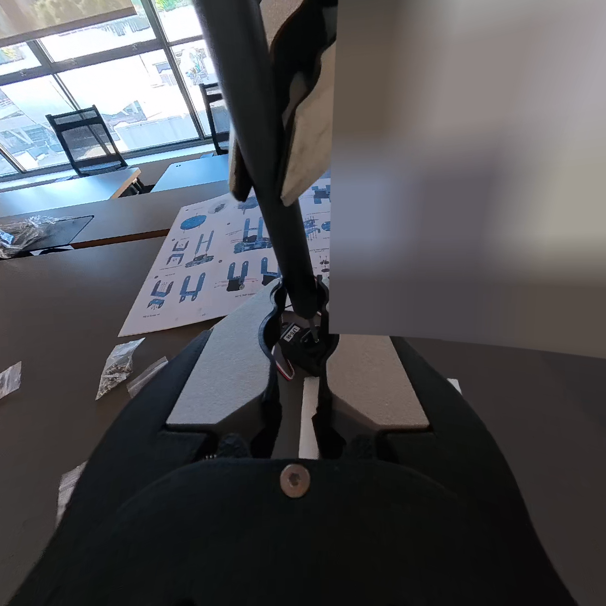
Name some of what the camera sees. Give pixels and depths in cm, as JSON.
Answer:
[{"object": "instruction sheet", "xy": [203, 262], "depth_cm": 34.5}, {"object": "dark table", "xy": [82, 295], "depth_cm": 34.8}, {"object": "black servo", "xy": [303, 347], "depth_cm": 19.9}]

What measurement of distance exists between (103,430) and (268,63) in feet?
0.93

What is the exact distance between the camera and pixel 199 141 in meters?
3.06

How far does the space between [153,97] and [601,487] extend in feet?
12.99

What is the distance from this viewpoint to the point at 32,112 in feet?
9.29

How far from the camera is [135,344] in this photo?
0.871ft

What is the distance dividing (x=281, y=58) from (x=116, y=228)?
48.4 cm

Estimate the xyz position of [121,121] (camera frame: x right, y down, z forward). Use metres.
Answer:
(-2.100, -2.093, 2.940)

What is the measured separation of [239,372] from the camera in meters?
0.08

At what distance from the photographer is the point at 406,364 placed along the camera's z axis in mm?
80

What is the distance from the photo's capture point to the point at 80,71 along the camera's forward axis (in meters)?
2.60

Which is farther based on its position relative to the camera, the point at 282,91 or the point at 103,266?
the point at 103,266

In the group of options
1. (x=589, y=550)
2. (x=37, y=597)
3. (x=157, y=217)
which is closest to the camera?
(x=37, y=597)

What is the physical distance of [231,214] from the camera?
1.337ft

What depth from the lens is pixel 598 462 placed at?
0.16 meters

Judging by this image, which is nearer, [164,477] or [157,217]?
[164,477]

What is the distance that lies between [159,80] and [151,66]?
11.4 centimetres

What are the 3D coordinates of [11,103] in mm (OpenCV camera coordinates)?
(-3173, -2168, 2765)
